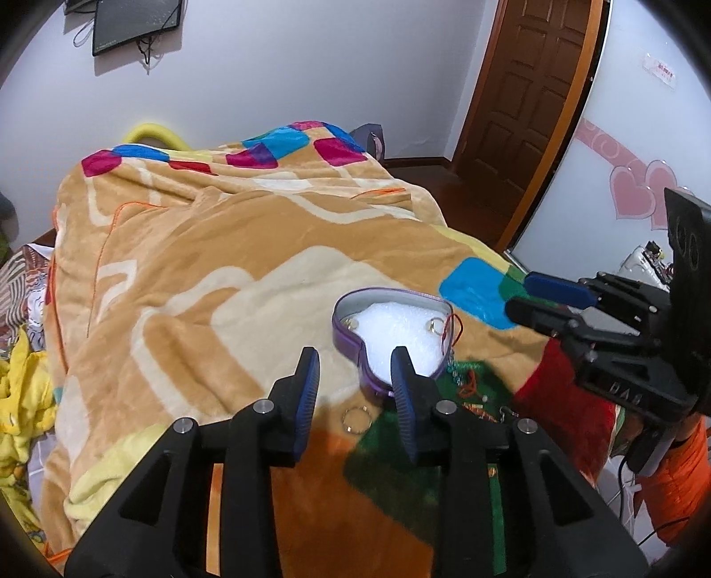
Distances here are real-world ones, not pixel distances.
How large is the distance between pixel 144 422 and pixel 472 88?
2.297 metres

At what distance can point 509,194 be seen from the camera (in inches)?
63.48

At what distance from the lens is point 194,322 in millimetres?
212

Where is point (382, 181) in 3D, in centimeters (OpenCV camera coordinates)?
(6.0, -23.6, 58.1)

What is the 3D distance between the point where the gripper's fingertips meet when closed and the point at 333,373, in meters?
0.084

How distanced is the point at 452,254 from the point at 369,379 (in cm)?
20.7

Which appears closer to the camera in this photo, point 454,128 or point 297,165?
point 297,165

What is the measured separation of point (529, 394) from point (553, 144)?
106.9 cm

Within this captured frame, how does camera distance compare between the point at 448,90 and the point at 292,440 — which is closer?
the point at 292,440

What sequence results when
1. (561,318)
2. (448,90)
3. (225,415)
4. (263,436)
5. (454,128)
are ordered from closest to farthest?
(263,436), (561,318), (225,415), (448,90), (454,128)

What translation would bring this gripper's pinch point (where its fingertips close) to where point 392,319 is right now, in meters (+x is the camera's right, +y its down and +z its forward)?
(0.031, -0.007, 0.099)

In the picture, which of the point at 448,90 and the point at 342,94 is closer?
the point at 342,94

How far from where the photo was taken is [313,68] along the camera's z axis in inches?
40.36

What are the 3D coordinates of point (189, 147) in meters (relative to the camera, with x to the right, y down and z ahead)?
(-0.785, -0.656, 0.996)

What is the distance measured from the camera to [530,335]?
24.5 centimetres

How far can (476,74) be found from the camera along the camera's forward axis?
1392 millimetres

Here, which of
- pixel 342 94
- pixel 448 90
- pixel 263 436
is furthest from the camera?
pixel 448 90

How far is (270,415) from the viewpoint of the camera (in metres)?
0.073

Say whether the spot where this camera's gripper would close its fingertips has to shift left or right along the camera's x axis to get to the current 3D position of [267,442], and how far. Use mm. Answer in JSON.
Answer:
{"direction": "left", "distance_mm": 25}

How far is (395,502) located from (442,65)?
2.067 m

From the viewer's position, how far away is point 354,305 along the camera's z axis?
0.769 ft

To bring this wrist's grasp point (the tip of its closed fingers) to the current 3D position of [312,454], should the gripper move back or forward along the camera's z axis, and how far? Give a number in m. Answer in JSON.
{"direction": "forward", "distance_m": 0.027}

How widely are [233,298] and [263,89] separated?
1247mm

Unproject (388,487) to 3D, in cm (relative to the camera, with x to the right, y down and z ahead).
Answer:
(2.1, 13.1, 14.2)

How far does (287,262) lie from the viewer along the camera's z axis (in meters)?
0.272

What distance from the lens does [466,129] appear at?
5.646ft

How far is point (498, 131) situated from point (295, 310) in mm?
1970
